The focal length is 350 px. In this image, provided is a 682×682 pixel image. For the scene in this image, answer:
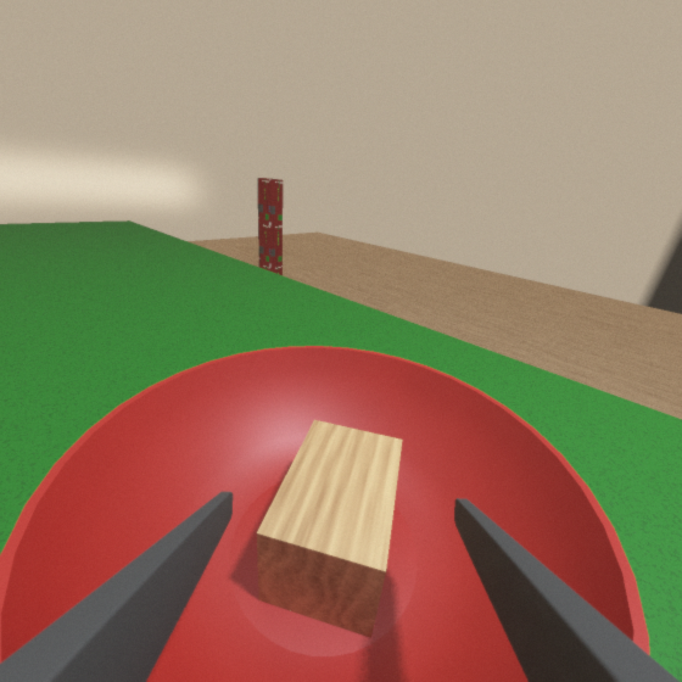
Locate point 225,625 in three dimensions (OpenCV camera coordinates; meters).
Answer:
(-0.038, 0.095, 0.116)

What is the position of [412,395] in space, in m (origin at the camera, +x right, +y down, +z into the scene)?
(0.040, 0.031, 0.196)

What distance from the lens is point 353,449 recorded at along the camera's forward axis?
14.5cm

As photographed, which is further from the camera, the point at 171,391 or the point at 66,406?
the point at 66,406

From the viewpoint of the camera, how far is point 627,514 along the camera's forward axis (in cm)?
17.6

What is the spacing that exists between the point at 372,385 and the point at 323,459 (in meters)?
0.073

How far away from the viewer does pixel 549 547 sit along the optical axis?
12.1cm

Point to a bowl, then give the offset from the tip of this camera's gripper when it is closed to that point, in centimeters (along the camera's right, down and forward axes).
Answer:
(250, 457), offset (-4.7, 0.8, 7.0)

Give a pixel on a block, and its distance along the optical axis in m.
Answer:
(331, 527), 0.112 m

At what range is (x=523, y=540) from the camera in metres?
0.130

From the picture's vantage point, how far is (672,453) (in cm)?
22.3

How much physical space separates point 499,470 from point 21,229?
0.911 m

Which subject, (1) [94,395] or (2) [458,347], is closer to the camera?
(1) [94,395]

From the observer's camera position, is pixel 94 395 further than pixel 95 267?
No

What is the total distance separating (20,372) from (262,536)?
24.8cm

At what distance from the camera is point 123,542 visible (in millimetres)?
120

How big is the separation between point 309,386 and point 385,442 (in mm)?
67

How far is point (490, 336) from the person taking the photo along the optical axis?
2427 mm

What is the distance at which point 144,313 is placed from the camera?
1.169 feet
